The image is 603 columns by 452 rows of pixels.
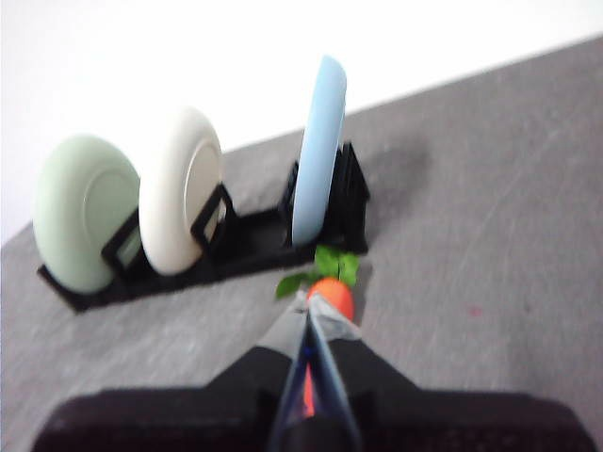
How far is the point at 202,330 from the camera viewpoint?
43.8cm

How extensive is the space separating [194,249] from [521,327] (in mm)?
331

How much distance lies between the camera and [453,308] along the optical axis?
340mm

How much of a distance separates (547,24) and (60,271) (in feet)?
2.494

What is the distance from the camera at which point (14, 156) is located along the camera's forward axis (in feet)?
3.086

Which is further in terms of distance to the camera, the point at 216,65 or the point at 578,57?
the point at 216,65

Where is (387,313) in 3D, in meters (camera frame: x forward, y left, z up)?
(0.363, -0.067, -0.076)

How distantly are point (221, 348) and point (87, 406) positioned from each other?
0.367 meters

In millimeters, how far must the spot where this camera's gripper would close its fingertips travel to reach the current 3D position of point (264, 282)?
334

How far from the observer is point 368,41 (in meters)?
0.709

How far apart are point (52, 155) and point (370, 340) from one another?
0.390 meters

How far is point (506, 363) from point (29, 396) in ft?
1.552

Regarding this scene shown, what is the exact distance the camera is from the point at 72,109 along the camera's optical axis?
860mm

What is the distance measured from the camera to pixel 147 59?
2.560ft

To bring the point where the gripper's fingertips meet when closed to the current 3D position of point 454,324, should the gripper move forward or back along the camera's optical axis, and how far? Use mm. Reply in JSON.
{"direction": "forward", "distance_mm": 194}

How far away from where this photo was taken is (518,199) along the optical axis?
1.361 feet

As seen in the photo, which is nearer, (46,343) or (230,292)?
(230,292)

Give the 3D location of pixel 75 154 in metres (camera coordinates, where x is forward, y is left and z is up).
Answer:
(0.471, 0.257, 0.077)

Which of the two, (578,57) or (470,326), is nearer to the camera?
(470,326)

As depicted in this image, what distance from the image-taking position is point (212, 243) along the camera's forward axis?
1.664ft

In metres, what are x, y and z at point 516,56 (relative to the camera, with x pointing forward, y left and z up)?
(0.688, -0.335, 0.271)

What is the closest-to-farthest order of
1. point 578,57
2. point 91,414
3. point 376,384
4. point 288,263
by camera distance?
point 91,414, point 376,384, point 288,263, point 578,57

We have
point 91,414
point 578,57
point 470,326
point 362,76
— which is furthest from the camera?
point 362,76

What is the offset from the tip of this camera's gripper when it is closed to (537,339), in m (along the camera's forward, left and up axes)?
(0.159, -0.157, -0.053)

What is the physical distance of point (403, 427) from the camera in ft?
0.175

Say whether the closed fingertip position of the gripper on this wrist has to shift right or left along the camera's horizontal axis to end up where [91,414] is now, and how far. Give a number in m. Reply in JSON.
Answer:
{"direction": "left", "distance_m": 0.027}

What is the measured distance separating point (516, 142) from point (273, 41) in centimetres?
44.0
